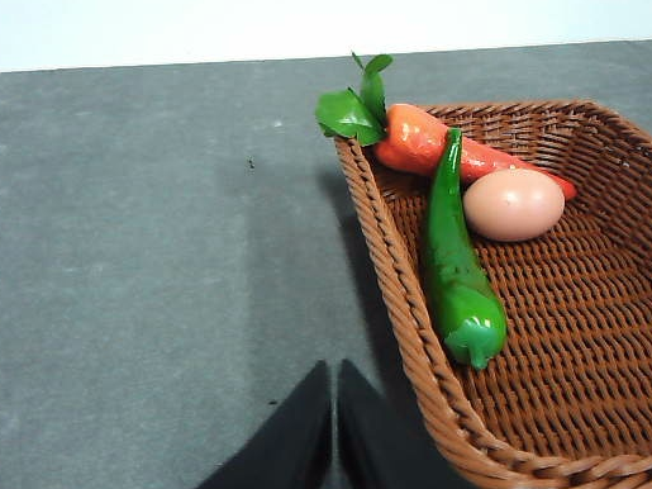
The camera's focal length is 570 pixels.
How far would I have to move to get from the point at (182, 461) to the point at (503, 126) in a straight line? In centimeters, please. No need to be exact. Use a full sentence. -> Measured point to point, the point at (182, 461) and the point at (503, 126) are 31 cm apart.
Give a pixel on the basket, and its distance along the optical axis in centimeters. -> (629, 351), 28 cm
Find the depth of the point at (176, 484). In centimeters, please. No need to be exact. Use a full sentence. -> The point at (176, 484) lies at roughly 24 cm from the camera.
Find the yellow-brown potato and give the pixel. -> I don't see any yellow-brown potato in this image.
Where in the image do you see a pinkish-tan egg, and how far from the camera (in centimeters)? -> (513, 203), 33 cm
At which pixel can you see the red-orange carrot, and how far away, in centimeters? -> (427, 141), 37 cm
